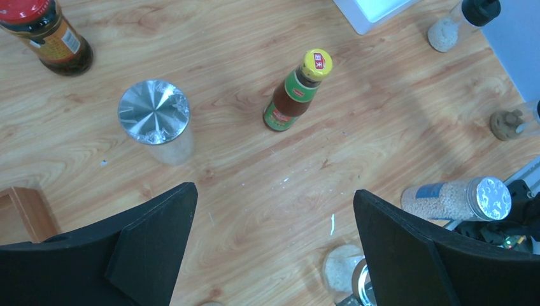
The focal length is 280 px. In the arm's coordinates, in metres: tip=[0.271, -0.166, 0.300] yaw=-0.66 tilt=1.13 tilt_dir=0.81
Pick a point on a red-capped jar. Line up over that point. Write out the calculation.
Red-capped jar: at (32, 19)
Going straight down, the gripper lands at: (235, 212)
Error right in the image ≈ -0.238 m
Error up in the image ≈ 0.190 m
Image right, in the arm's axes = (cos(yaw), sin(yaw)) = (cos(-0.66), sin(-0.66)) = (0.790, -0.613)
Image up, in the arm's axes = (-sin(yaw), cos(yaw)) = (0.613, 0.790)
Move = error right * image right + error up * image up = -0.238 * (0.790, -0.613) + 0.190 * (0.613, 0.790) = (-0.072, 0.296) m
New position = tip + move = (0.271, -0.166) + (-0.072, 0.296) = (0.199, 0.130) m
Distance to move = sqrt((-0.072)^2 + 0.296^2) = 0.305 m
Lined up to begin with (within 0.02 m)? 0.305 >= 0.02, so no
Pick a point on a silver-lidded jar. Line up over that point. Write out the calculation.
Silver-lidded jar: at (154, 113)
Going straight down, the gripper lands at: (235, 212)
Error right in the image ≈ -0.097 m
Error up in the image ≈ 0.088 m
Image right, in the arm's axes = (cos(yaw), sin(yaw)) = (cos(-0.66), sin(-0.66)) = (0.790, -0.613)
Image up, in the arm's axes = (-sin(yaw), cos(yaw)) = (0.613, 0.790)
Move = error right * image right + error up * image up = -0.097 * (0.790, -0.613) + 0.088 * (0.613, 0.790) = (-0.023, 0.129) m
New position = tip + move = (0.271, -0.166) + (-0.023, 0.129) = (0.248, -0.037) m
Distance to move = sqrt((-0.023)^2 + 0.129^2) = 0.131 m
Lined up to begin with (within 0.02 m)? 0.131 >= 0.02, so no
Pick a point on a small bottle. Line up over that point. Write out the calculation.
Small bottle: at (295, 92)
Going straight down, the gripper lands at: (235, 212)
Error right in the image ≈ 0.053 m
Error up in the image ≈ 0.137 m
Image right, in the arm's axes = (cos(yaw), sin(yaw)) = (cos(-0.66), sin(-0.66)) = (0.790, -0.613)
Image up, in the arm's axes = (-sin(yaw), cos(yaw)) = (0.613, 0.790)
Move = error right * image right + error up * image up = 0.053 * (0.790, -0.613) + 0.137 * (0.613, 0.790) = (0.126, 0.076) m
New position = tip + move = (0.271, -0.166) + (0.126, 0.076) = (0.397, -0.090) m
Distance to move = sqrt(0.126^2 + 0.076^2) = 0.147 m
Lined up to begin with (within 0.02 m)? 0.147 >= 0.02, so no
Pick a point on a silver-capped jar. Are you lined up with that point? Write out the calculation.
Silver-capped jar: at (471, 200)
Going straight down, the gripper lands at: (235, 212)
Error right in the image ≈ 0.297 m
Error up in the image ≈ 0.018 m
Image right, in the arm's axes = (cos(yaw), sin(yaw)) = (cos(-0.66), sin(-0.66)) = (0.790, -0.613)
Image up, in the arm's axes = (-sin(yaw), cos(yaw)) = (0.613, 0.790)
Move = error right * image right + error up * image up = 0.297 * (0.790, -0.613) + 0.018 * (0.613, 0.790) = (0.246, -0.168) m
New position = tip + move = (0.271, -0.166) + (0.246, -0.168) = (0.517, -0.334) m
Distance to move = sqrt(0.246^2 + (-0.168)^2) = 0.298 m
Lined up (within 0.02 m)? 0.298 >= 0.02, so no
